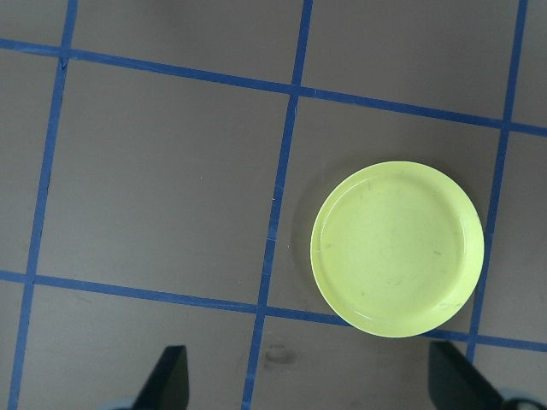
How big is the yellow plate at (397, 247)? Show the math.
Physical size: about 18.5 cm
Edges: (335, 311), (459, 187)
Size in pixels = sqrt((459 - 335)^2 + (311 - 187)^2) = 175 px
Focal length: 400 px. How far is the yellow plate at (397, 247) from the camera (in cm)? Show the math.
Depth = focal length * physical size / size in pixels = 400 * 18.5 / 175 = 42.3 cm
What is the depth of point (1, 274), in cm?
40.8
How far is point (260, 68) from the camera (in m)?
0.415
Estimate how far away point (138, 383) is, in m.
0.419
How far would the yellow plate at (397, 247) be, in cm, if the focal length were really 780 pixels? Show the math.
Depth = focal length * physical size / size in pixels = 780 * 18.5 / 175 = 82.5 cm
